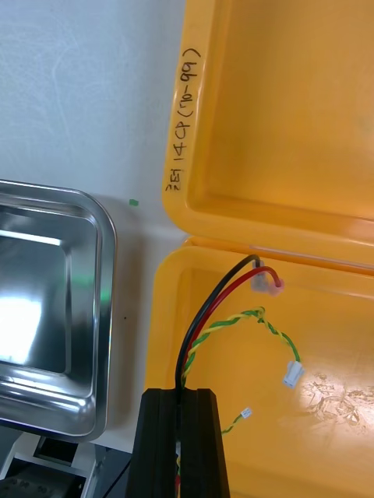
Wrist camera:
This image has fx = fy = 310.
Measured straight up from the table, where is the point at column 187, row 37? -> 7.0 cm
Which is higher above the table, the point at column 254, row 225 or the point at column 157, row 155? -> the point at column 254, row 225
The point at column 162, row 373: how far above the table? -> 6.8 cm
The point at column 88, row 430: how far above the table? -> 2.8 cm
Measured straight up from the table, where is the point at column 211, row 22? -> 6.9 cm
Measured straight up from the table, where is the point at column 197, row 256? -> 6.9 cm
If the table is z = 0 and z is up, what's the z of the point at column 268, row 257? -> 6.5 cm
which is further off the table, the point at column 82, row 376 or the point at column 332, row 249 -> the point at column 332, row 249
